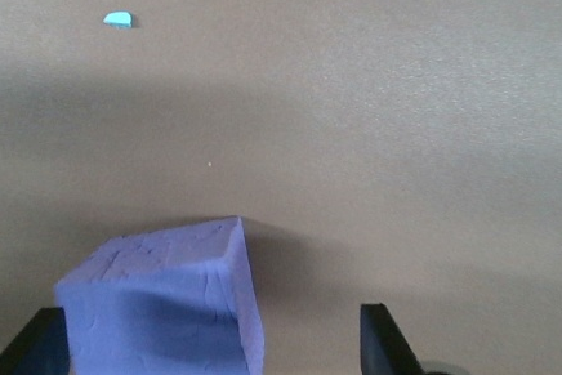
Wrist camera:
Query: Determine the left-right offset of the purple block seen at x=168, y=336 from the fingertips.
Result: Left: 1.6 centimetres.
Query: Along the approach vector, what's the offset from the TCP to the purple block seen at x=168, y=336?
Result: 0.5 centimetres.
